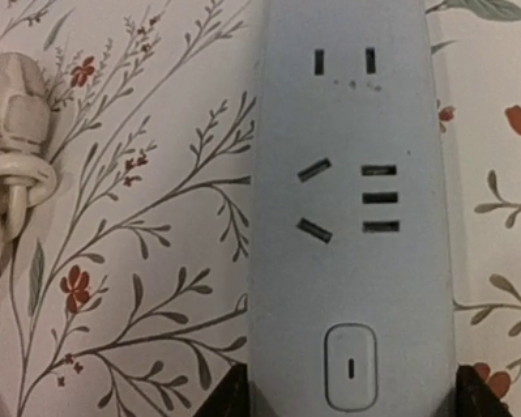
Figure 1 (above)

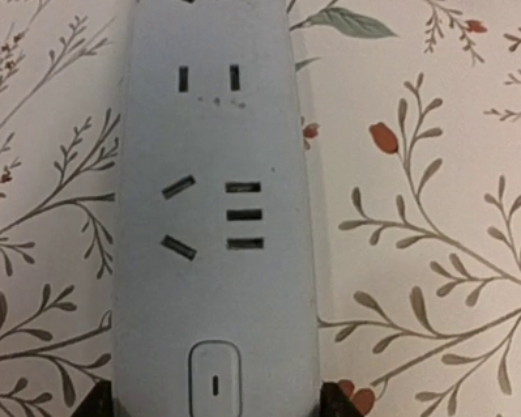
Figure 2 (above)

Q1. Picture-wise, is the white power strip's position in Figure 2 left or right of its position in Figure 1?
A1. Left

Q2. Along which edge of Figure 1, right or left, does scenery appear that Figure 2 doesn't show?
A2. Left

